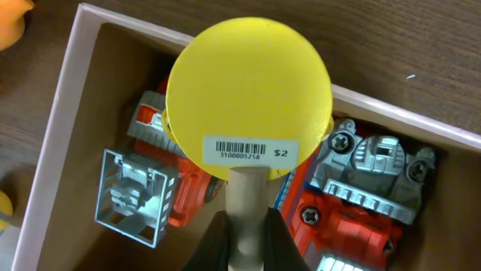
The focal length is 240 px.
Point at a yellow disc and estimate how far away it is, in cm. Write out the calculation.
Location: (249, 86)
Opposite edges: (167, 111), (329, 79)
Span in the image = √((329 − 167)² + (111 − 79)²) = 165 px
True span ≈ 5.1 cm
Depth = focal length × true span / span in the image = 240 × 5.1 / 165 = 7.4 cm
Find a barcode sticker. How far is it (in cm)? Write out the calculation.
Location: (229, 150)
Opposite edges: (203, 149), (298, 155)
Span in the image = √((298 − 203)² + (155 − 149)²) = 95 px
True span ≈ 3.1 cm
Depth = focal length × true span / span in the image = 240 × 3.1 / 95 = 7.8 cm
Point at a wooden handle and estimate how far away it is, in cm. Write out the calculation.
Location: (246, 196)
Opposite edges: (230, 219), (264, 219)
Span in the image = 264 − 230 = 34 px
True span ≈ 1.1 cm
Depth = focal length × true span / span in the image = 240 × 1.1 / 34 = 7.8 cm
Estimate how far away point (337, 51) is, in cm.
18.3
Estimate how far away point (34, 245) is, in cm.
12.0
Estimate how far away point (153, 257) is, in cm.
21.4
